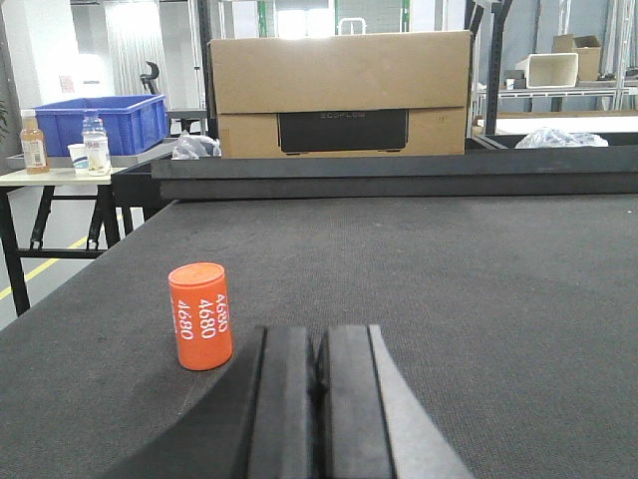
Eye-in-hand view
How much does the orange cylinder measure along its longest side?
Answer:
3.5 inches
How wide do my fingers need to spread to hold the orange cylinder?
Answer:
1.7 inches
